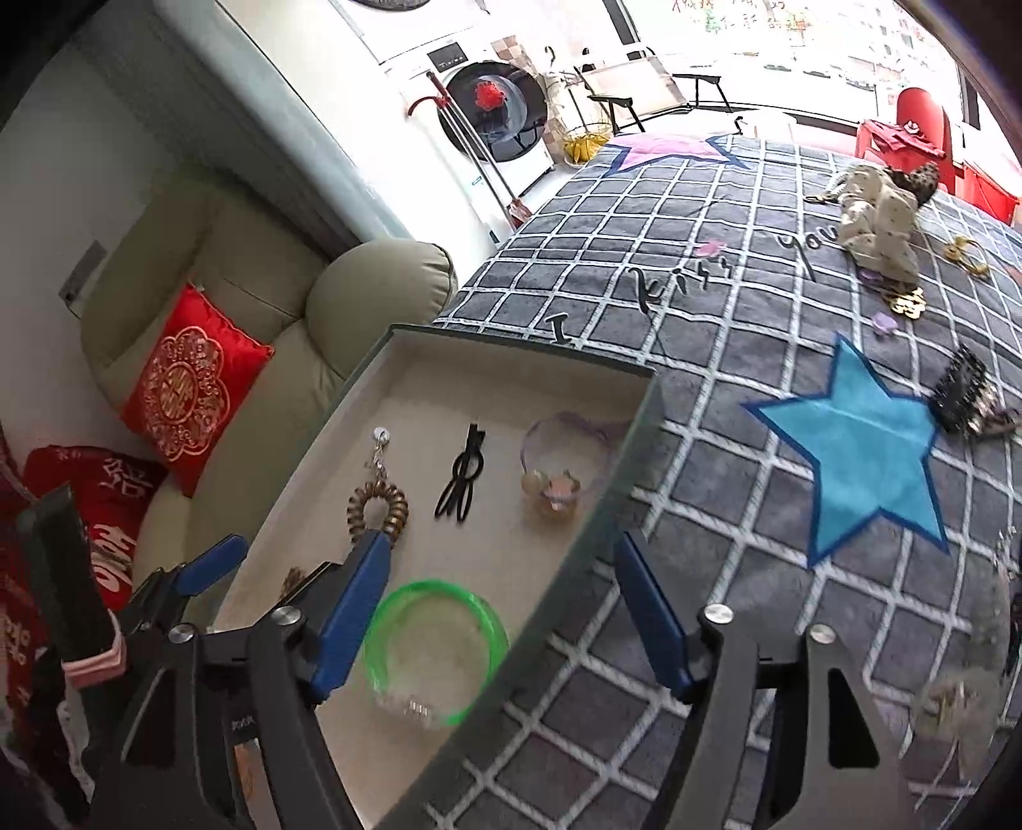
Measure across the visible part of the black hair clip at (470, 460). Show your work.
Actual size ≈ 5.3 cm
Edge pixels: (449, 516), (483, 430)
Apparent size = √((483 − 449)² + (516 − 430)²) = 92 px
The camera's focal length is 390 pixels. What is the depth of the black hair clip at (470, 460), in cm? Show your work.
Distance = focal length × actual size ÷ apparent size = 390 × 5.3 ÷ 92 = 22.5 cm
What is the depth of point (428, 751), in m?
0.147
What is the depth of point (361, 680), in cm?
18.2
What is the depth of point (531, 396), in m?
0.227
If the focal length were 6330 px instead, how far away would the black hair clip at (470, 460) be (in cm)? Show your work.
Distance = focal length × actual size ÷ apparent size = 6330 × 5.3 ÷ 92 = 364.7 cm
